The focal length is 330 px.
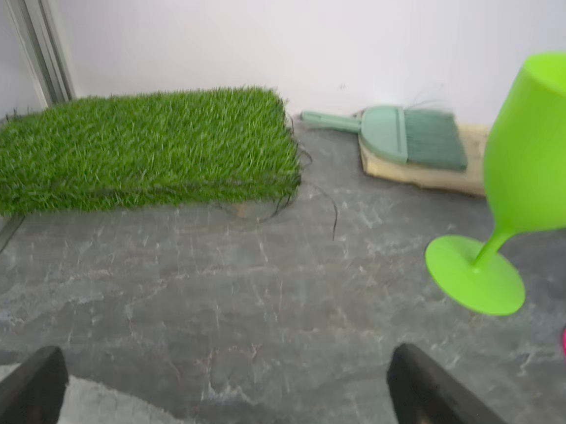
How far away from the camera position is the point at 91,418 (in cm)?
18.4

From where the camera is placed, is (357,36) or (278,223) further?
(357,36)

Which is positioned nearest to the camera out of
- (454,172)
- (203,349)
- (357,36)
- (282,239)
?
(203,349)

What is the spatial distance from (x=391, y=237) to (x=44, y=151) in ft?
1.185

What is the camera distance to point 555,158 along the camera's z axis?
8.65 inches

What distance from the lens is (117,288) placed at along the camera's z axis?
0.267m

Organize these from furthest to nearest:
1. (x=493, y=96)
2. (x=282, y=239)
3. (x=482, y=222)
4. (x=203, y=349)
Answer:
(x=493, y=96) > (x=482, y=222) > (x=282, y=239) > (x=203, y=349)

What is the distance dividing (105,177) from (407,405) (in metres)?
0.298

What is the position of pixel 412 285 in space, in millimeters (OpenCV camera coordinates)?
(105, 56, 315)

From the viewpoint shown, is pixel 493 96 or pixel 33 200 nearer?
pixel 33 200

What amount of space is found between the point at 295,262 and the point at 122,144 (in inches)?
8.36

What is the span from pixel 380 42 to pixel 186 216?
0.334 metres

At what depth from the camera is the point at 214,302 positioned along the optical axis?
0.902 ft

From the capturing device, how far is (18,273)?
261 millimetres

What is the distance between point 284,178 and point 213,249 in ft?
0.326

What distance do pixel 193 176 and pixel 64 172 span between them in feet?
0.422

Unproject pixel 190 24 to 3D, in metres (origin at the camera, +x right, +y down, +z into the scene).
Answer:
(-0.122, -0.233, 0.406)

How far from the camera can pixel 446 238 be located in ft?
1.163

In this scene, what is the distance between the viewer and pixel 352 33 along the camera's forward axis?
44.0 cm

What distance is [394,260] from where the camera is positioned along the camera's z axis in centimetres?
33.0

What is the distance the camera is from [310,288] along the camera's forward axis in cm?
29.6

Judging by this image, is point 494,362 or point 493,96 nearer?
point 494,362

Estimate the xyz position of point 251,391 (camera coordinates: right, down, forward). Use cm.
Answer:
(-2.4, 11.3, 23.7)
